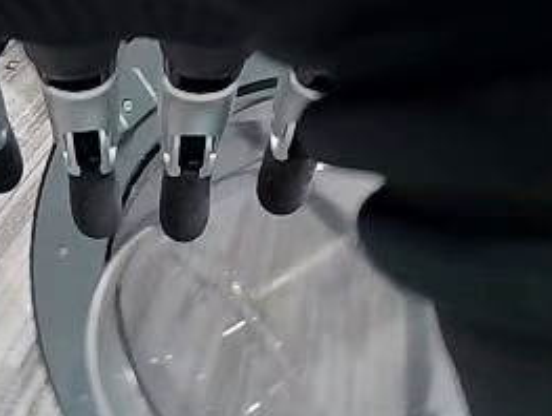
Q: From where this photo was taken, how far away is the spot at pixel (x=99, y=97) in centimetres?
A: 13.1 centimetres.
Q: Measure the straight-line distance from the spot at pixel (x=99, y=97) to the spot at pixel (x=540, y=408). Give it in centimetres.
A: 9.7 centimetres.
Q: whats closer to the camera the spot at pixel (x=540, y=408) or the spot at pixel (x=22, y=263)
A: The spot at pixel (x=540, y=408).
Q: How far does the spot at pixel (x=196, y=61) lie from the point of view of this shot in centimetres?
A: 13.0 centimetres.
